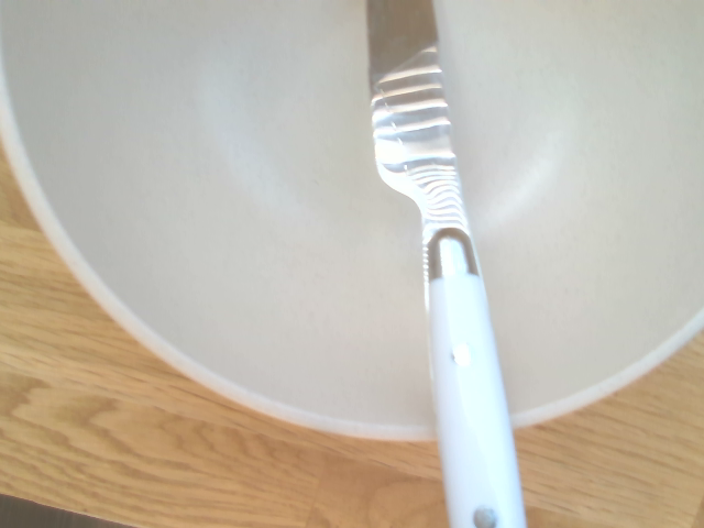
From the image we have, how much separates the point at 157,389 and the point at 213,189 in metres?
0.08

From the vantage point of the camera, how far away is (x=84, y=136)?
16.5cm

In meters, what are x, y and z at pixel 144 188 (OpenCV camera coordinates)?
(-0.057, -0.019, 0.182)

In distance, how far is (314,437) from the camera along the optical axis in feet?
0.82

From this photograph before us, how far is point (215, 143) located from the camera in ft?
0.69

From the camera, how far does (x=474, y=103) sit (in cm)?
22.6

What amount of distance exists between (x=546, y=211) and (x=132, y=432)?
164 mm

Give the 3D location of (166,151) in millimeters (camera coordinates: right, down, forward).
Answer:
(-54, -31, 194)

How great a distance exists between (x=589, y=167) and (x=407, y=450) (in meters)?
0.12

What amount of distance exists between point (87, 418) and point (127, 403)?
0.58 inches

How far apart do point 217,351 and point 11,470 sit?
12.8 centimetres

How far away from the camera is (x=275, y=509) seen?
0.25m

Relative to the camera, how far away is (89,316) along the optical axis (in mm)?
238

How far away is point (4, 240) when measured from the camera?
0.764ft

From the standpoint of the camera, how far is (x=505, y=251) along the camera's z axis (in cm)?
21.5

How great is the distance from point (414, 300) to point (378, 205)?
1.43 inches

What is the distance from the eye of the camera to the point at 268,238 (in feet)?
0.69

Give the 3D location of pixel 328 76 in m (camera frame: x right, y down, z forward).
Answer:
(-0.008, -0.061, 0.224)
